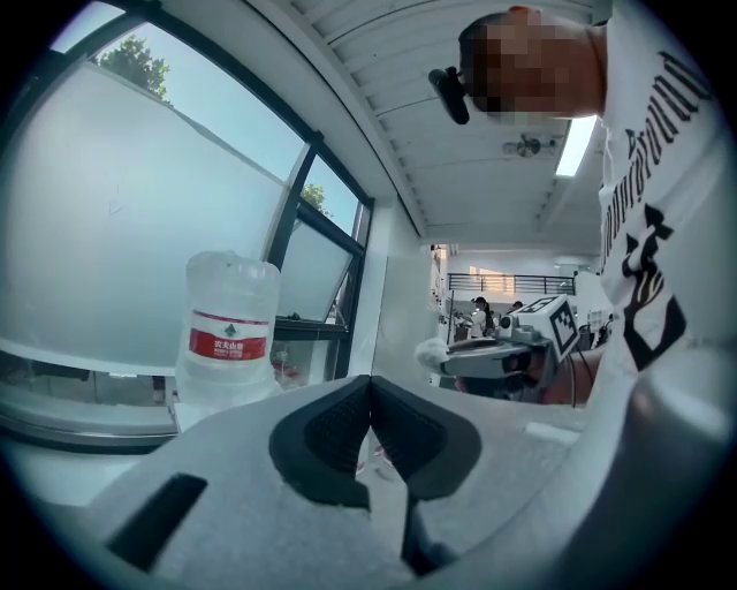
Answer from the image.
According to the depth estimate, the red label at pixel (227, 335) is 0.34 meters from the camera.
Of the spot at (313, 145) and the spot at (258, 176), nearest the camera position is the spot at (258, 176).
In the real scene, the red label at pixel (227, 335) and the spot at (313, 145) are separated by 1.45 meters, point to point.
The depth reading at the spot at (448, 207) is 2.20 meters.
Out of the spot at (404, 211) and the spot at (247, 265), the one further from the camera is the spot at (404, 211).
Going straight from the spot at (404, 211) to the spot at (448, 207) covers 0.67 meters.
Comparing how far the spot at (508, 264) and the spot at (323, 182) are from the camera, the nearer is the spot at (323, 182).
